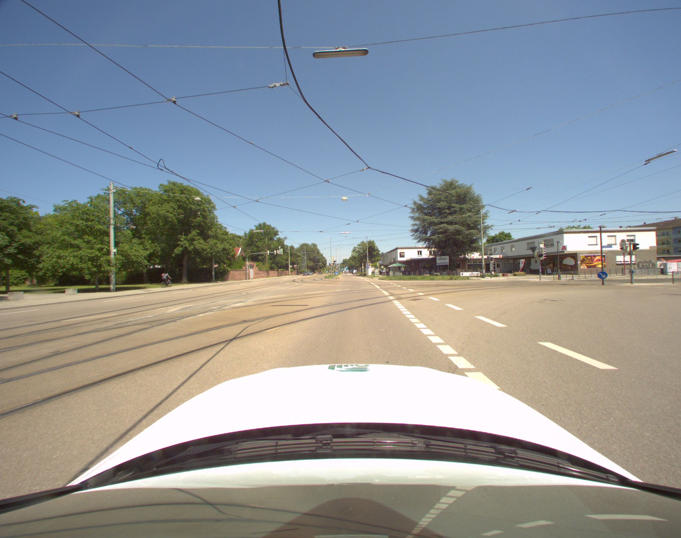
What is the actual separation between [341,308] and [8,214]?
112 feet

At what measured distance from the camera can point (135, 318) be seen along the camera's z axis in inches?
356

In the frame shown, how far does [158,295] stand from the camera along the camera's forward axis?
64.4ft

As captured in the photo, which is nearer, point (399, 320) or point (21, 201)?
point (399, 320)

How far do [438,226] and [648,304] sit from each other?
35.4 m

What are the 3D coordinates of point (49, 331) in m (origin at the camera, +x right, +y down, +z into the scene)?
(-8.35, 1.79, 7.19)

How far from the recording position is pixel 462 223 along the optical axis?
4488cm

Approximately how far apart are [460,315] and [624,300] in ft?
28.2

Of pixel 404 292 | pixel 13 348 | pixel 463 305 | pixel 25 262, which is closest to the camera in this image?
pixel 13 348

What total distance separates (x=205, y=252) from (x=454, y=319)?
35232mm

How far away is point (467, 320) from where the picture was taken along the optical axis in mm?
7607

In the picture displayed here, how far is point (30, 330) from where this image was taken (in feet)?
24.4

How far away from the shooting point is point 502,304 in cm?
1070

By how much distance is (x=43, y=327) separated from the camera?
7.85m

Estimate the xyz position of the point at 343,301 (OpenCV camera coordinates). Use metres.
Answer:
(-0.10, 1.69, 12.72)

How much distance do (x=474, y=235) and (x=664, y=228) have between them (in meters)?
86.2

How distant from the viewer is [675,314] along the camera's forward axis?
7.82m

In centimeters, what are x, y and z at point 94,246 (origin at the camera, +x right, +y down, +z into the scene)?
(-2423, -202, 2462)

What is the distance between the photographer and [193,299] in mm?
16009

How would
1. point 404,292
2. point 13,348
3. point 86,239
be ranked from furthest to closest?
point 86,239
point 404,292
point 13,348

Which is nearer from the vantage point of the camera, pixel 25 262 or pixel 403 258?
pixel 25 262

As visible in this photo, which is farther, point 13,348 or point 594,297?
point 594,297

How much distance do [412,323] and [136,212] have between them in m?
45.4
